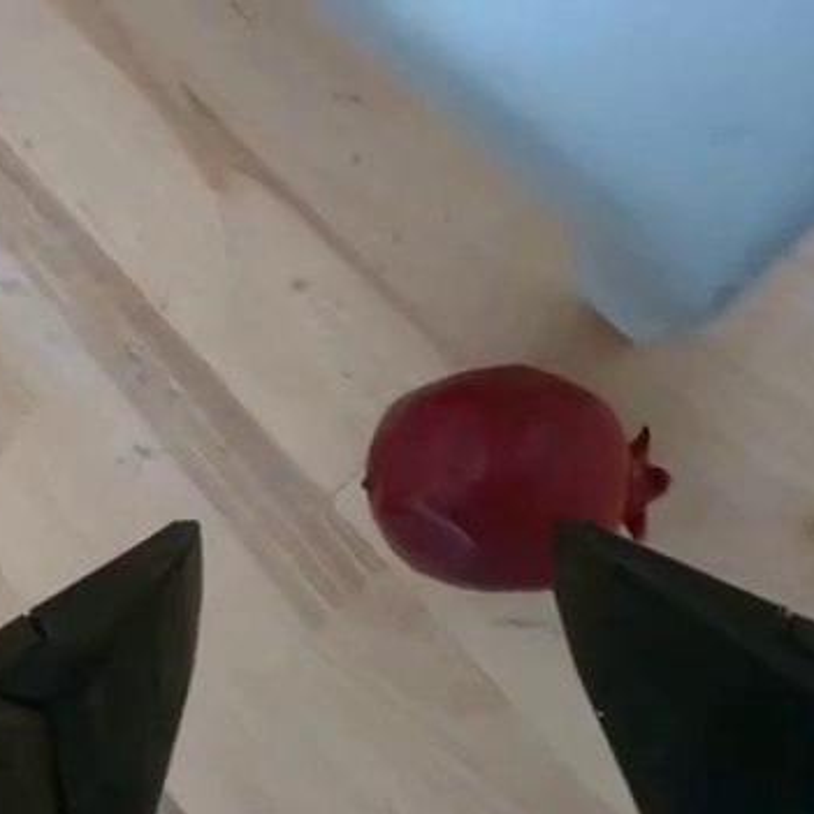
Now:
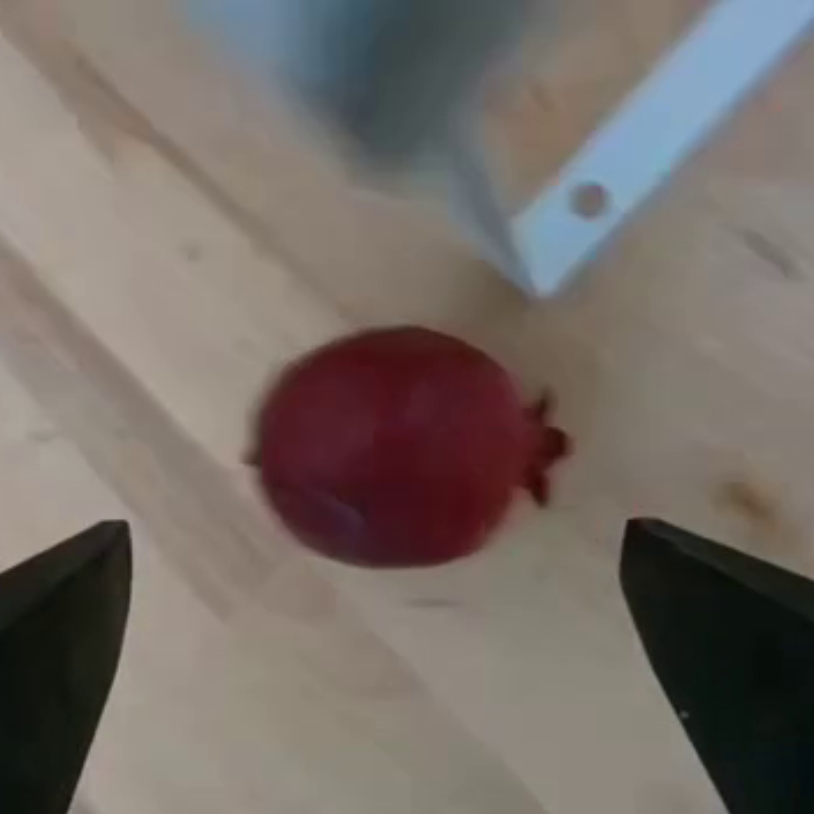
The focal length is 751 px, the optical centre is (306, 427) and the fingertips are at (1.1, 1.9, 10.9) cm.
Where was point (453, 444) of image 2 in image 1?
[563, 477]
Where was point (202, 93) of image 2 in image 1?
[314, 133]
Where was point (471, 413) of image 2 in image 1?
[576, 447]
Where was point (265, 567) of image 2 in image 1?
[357, 582]
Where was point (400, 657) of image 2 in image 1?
[486, 674]
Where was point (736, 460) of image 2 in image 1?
out of view
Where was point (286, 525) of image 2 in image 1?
[390, 544]
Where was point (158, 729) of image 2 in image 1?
[246, 732]
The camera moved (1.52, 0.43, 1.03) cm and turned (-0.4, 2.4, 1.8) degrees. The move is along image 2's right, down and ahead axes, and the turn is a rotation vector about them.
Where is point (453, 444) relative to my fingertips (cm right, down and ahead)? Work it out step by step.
Match in image 1: (563, 477)
Lens distortion: small
Without the rotation = (563, 477) rotated by (0.4, -2.4, -1.8) degrees = (530, 464)
Disparity in x = 530 − 453 = 77 px
Pixels from centre = 530 − 306 = 224 px
Depth = (focal length × move right − pixels from centre × move ahead) ÷ disparity = (751 × 1.52 − 224 × 1.03) ÷ 77 = (1141.52 − 230.72) ÷ 77 = 910.8 ÷ 77 = 11.8 cm
Right of the camera = (x − centre x) × depth ÷ focal length = (453 − 306) × 11.8 ÷ 751 = 2.3 cm
Down from the camera = (y − centre y) × depth ÷ focal length = (444 − 427) × 11.8 ÷ 751 = 0.3 cm
From the fingertips = (right, down, depth) − fingertips = (2.3, 0.3, 11.8) − (1.1, 1.9, 10.9) = (1.2, -1.6, 0.9) cm
Would the fingertips close on that exact spot? maybe
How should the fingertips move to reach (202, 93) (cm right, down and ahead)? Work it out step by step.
Match in image 1: (314, 133)
Lens distortion: small
Without the rotation = (314, 133) rotated by (0.4, -2.4, -1.8) degrees = (273, 127)
Disparity in x = 273 − 202 = 71 px
Pixels from centre = 273 − 306 = -33 px
Depth = (focal length × move right − pixels from centre × move ahead) ÷ disparity = (751 × 1.52 − (-33) × 1.03) ÷ 71 = (1141.52 − (-33.99)) ÷ 71 = 1175.51 ÷ 71 = 16.6 cm
Right of the camera = (x − centre x) × depth ÷ focal length = (202 − 306) × 16.6 ÷ 751 = -2.3 cm
Down from the camera = (y − centre y) × depth ÷ focal length = (93 − 427) × 16.6 ÷ 751 = -7.4 cm
From the fingertips = (right, down, depth) − fingertips = (-2.3, -7.4, 16.6) − (1.1, 1.9, 10.9) = (-3.4, -9.3, 5.7) cm
Would the fingertips close on that exact spot? no
